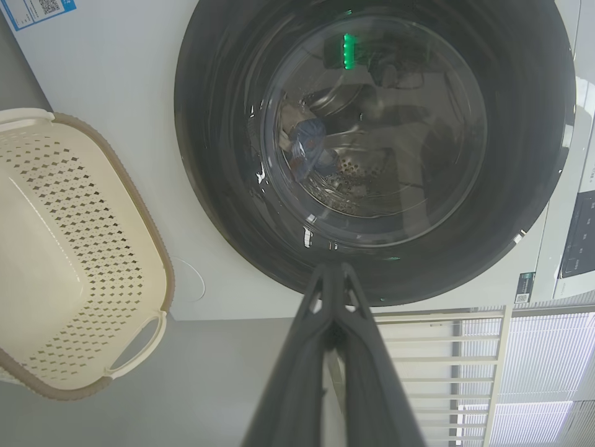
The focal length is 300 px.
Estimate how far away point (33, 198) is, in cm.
38.4
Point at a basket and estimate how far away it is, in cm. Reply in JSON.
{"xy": [39, 248], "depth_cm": 39.2}
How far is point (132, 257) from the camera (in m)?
0.44
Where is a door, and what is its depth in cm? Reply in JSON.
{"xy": [224, 185], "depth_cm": 39.8}
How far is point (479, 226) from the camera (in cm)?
40.1
